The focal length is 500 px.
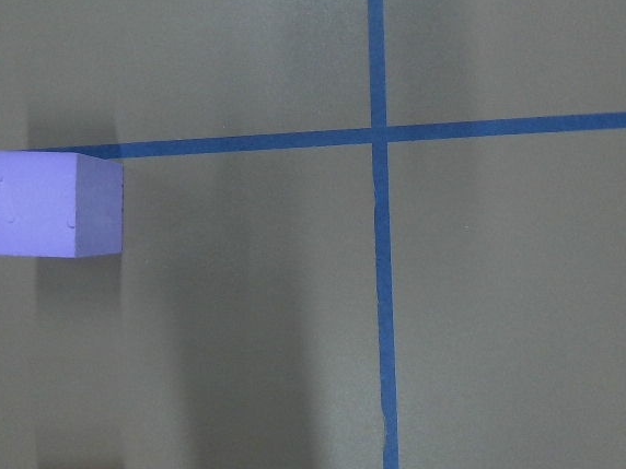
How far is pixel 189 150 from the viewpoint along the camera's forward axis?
0.34 meters

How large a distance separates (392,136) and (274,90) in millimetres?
84

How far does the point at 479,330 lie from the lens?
1.080 feet

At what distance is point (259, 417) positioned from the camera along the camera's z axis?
339mm

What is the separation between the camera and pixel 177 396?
0.34 metres

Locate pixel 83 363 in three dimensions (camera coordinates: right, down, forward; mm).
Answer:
(-160, 90, 347)

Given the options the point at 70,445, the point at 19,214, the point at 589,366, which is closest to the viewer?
the point at 19,214

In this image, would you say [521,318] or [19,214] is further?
[521,318]

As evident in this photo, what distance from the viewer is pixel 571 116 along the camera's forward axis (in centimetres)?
32.4

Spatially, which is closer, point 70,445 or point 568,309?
point 568,309

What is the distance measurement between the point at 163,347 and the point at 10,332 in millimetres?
112

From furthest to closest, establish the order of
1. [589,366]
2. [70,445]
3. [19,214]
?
[70,445], [589,366], [19,214]

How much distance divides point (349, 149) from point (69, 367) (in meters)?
0.24

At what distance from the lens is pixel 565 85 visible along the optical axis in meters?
0.32

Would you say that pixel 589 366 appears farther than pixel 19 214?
Yes

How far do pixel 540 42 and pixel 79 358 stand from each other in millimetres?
372

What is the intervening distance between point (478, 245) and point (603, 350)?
0.337 feet

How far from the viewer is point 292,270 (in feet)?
1.11

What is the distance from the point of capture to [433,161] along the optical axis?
33.0 centimetres

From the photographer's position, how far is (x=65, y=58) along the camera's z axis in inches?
13.64

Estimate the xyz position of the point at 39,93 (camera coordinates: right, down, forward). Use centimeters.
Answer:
(-19.0, -9.8, 34.8)

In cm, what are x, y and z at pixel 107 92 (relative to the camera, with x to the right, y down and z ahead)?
(-14.1, -9.8, 34.5)

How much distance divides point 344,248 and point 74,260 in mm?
187
